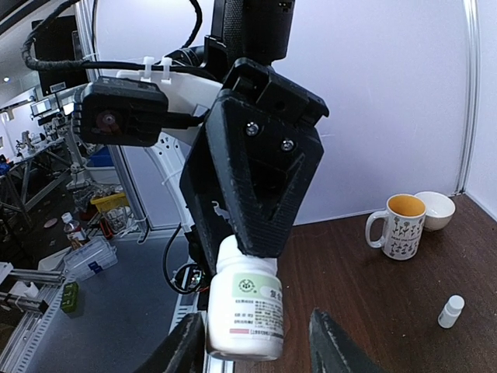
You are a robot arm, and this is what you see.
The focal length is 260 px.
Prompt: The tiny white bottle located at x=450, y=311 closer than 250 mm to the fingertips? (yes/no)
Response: No.

